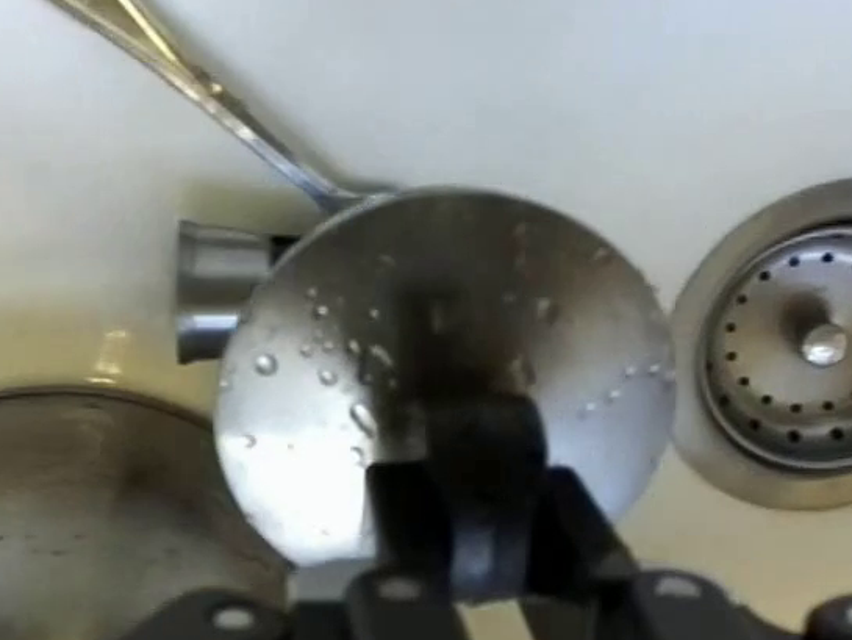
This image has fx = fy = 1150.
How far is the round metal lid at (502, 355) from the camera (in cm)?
18.8
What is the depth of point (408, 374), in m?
0.18
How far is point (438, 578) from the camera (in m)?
0.13
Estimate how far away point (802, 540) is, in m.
0.39
